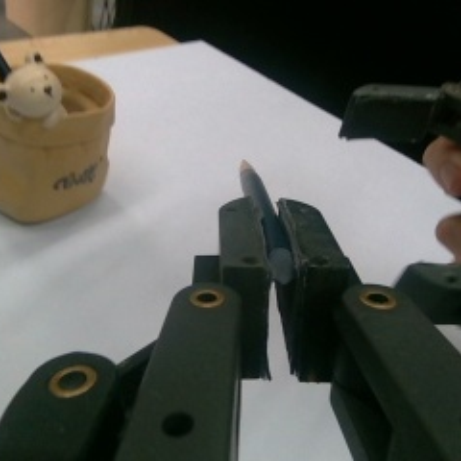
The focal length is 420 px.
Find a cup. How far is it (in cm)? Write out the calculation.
Location: (43, 160)
Edges: (39, 221), (48, 63)
Span in pixels = √((48 - 39)² + (221 - 63)²) = 158 px
True span ≈ 9.7 cm
Depth = focal length × true span / span in pixels = 420 × 9.7 / 158 = 25.8 cm
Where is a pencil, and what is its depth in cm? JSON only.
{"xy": [260, 202], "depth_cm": 12.0}
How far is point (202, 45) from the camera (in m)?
0.59
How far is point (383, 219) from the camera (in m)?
0.40
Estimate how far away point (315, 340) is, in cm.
8.5
